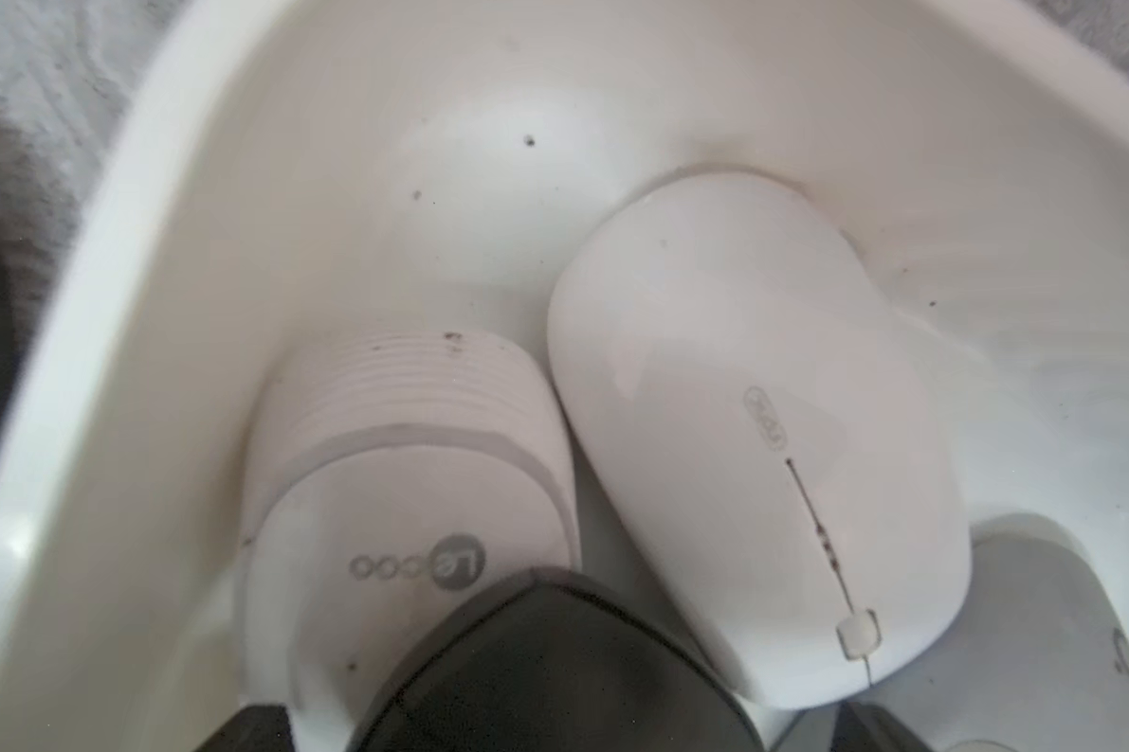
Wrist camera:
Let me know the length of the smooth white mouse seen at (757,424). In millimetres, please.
96 mm.
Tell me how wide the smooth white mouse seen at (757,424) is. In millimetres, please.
62 mm.
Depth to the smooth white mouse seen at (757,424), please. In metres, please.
0.113 m.
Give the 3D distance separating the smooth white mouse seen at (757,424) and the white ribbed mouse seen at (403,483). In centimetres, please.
6.1 cm.
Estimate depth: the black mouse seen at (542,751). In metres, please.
0.088 m.
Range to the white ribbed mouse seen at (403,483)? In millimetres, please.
97 mm.
